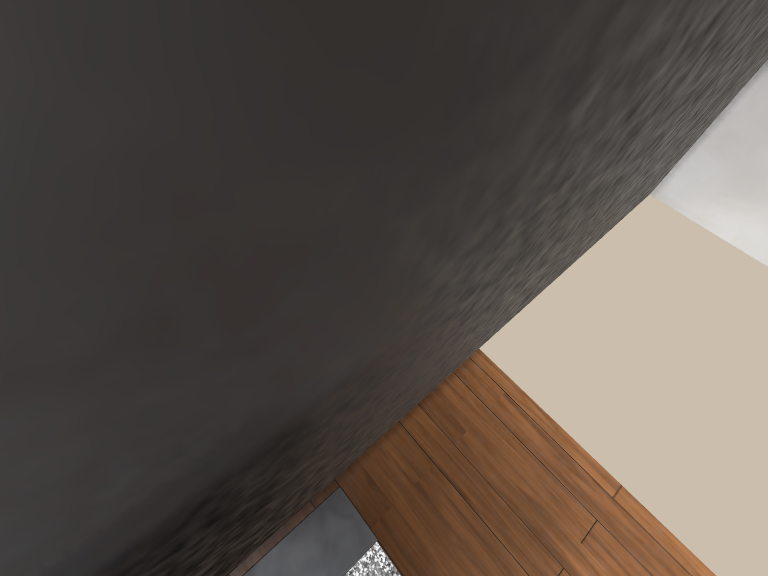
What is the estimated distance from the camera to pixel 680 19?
64.4 cm

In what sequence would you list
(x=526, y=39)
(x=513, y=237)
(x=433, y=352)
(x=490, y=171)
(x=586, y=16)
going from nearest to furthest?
(x=526, y=39), (x=586, y=16), (x=490, y=171), (x=513, y=237), (x=433, y=352)

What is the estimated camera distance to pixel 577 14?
40.9 centimetres

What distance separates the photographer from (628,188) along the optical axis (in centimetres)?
171.8

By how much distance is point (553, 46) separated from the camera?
1.381 feet

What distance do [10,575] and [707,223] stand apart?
11.655 feet

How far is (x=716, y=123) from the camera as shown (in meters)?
2.287

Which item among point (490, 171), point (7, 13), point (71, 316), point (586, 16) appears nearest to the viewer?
point (7, 13)

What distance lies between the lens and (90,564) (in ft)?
1.727

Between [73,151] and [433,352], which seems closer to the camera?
[73,151]

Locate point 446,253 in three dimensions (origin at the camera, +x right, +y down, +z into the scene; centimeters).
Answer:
(10.9, -6.0, 64.8)

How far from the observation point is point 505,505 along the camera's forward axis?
165.4 centimetres

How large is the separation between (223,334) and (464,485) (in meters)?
1.654

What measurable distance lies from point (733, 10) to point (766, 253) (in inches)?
94.11

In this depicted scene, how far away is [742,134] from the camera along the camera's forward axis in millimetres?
2223

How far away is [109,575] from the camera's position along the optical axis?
605mm

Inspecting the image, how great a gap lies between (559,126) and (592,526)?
1.774m

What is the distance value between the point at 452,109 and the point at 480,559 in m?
1.785

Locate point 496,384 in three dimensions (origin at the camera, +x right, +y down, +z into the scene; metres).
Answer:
(0.589, 0.505, 1.949)

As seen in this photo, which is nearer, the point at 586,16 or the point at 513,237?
the point at 586,16

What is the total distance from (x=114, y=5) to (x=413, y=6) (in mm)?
185

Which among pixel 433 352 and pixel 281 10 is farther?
pixel 433 352

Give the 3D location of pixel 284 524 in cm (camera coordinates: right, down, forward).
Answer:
(-42.1, 100.0, 157.4)
